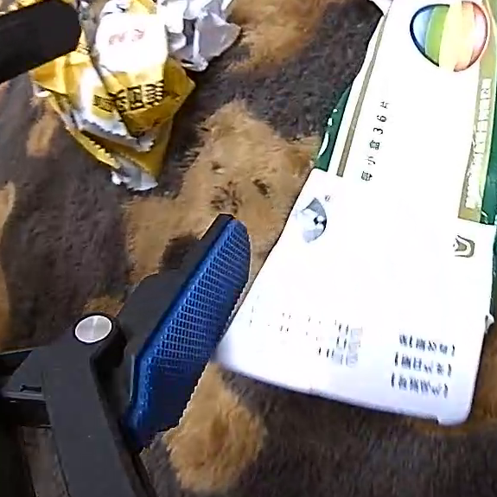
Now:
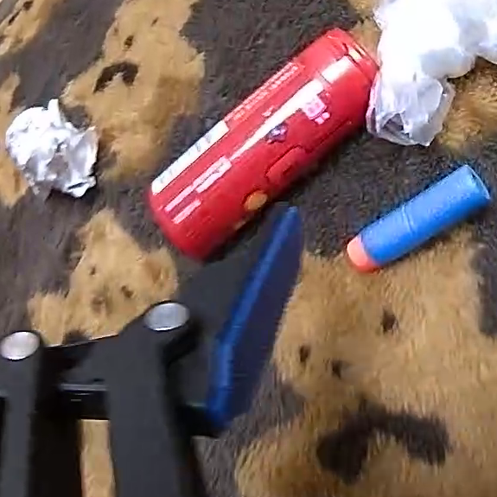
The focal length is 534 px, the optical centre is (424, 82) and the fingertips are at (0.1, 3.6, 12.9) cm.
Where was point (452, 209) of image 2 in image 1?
out of view
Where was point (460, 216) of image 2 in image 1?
out of view
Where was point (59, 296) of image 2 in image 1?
[166, 198]
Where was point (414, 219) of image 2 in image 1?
out of view
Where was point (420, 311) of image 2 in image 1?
out of view
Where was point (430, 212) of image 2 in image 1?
out of view
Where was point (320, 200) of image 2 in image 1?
out of view
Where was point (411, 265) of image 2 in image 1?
out of view
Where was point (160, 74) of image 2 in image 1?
out of view
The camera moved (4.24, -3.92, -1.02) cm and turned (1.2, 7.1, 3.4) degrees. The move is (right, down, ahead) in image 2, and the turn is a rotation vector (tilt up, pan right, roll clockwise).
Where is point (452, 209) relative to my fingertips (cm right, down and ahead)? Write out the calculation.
In image 1: out of view, so can't triangulate
Depth by eye ≈ 14.5 cm
Right of the camera = (x - centre x) × depth / focal length = (452 - 424) × 14.5 / 534 = 0.8 cm
Down from the camera = (y - centre y) × depth / focal length = (209 - 82) × 14.5 / 534 = 3.4 cm
Offset = (right, down, depth) - fingertips = (0.8, 3.4, 14.5) - (0.1, 3.6, 12.9) = (0.7, -0.2, 1.6) cm
Between the fingers? no
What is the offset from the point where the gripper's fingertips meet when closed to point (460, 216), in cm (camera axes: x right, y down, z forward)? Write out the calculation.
In image 1: out of view, so can't triangulate
Depth by eye ≈ 14.6 cm
Right of the camera = (x - centre x) × depth / focal length = (460 - 424) × 14.6 / 534 = 1.0 cm
Down from the camera = (y - centre y) × depth / focal length = (216 - 82) × 14.6 / 534 = 3.7 cm
Offset = (right, down, depth) - fingertips = (1.0, 3.7, 14.6) - (0.1, 3.6, 12.9) = (0.9, 0.1, 1.7) cm
Between the fingers? no
